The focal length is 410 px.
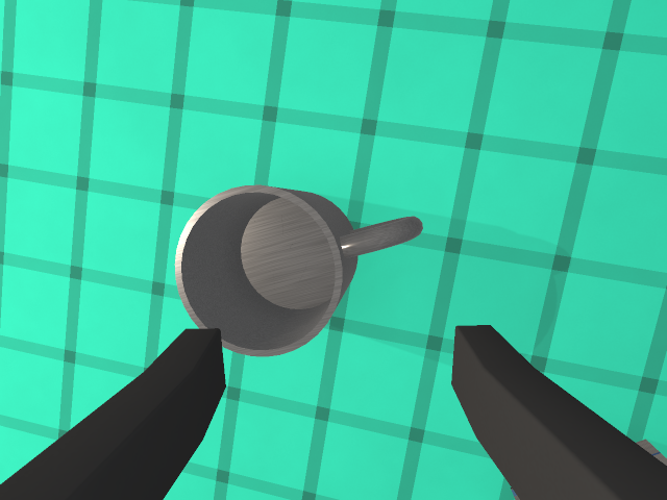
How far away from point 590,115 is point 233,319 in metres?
0.213

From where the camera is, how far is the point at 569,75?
218 mm

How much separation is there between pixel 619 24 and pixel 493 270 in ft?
0.461

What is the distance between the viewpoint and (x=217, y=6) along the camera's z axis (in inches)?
9.47

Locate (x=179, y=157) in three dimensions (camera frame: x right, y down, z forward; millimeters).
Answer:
(-94, -57, 254)

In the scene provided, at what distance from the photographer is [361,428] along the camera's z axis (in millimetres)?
256

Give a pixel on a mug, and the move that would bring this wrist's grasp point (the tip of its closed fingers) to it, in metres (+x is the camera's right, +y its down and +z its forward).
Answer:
(273, 265), offset (-0.037, -0.021, 0.134)

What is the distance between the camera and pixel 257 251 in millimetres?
249

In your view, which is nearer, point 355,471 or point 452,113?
point 452,113

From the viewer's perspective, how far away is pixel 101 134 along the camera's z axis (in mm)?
260

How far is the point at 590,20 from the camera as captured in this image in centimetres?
21.3

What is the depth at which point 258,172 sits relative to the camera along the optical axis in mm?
248

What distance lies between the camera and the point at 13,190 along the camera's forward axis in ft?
0.897

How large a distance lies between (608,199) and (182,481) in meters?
0.314

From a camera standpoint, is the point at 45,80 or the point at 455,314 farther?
the point at 45,80

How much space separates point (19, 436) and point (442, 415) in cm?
29.4

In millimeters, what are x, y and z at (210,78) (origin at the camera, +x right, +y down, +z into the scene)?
(-73, -102, 246)

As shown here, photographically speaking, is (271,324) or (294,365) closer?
(271,324)
